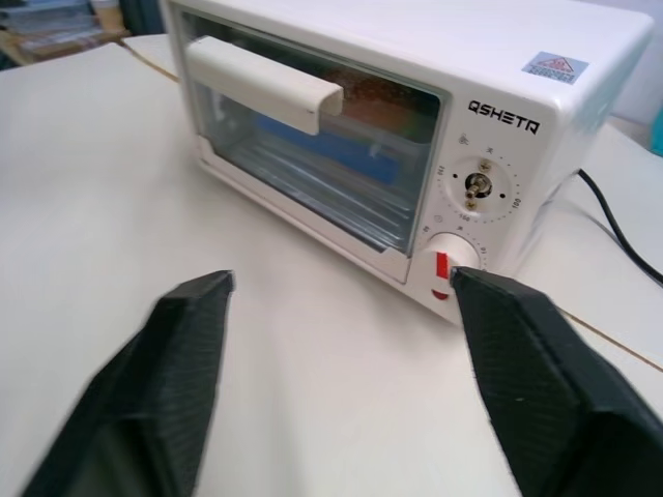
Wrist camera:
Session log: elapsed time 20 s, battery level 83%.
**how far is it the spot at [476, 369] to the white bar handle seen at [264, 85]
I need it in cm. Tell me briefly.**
Around 21.2 cm, point to point.

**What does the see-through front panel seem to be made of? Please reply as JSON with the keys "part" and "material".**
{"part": "see-through front panel", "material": "glass or clear plastic"}

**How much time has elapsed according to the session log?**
The session log says 20 s have elapsed.

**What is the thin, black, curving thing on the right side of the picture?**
It looks like a power cord running behind the white appliance.

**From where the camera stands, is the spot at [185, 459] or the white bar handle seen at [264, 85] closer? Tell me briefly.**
The spot at [185, 459], it seems.

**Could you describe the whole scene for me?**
A white countertop appliance that looks like a toaster oven sits on a pale table, with its door closed and some colourful things visible behind the front. Two dark gripper fingers reach in from the bottom of the view. Some blurry clutter can be seen in the background at the top left.

